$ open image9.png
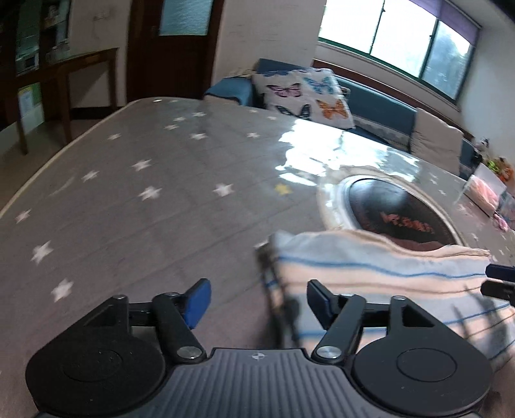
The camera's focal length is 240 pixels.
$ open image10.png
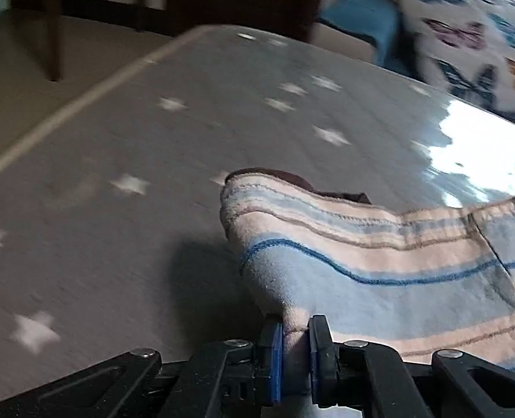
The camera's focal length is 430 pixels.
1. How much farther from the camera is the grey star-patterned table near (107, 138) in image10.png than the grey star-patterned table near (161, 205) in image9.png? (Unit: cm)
10.6 centimeters
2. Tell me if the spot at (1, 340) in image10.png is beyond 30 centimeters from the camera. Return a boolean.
false
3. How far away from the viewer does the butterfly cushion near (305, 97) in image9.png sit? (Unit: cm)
136.1 centimeters
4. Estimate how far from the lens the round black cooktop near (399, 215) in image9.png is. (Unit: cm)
33.3 centimeters
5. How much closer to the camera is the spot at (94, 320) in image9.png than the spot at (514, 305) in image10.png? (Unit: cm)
15.2 centimeters
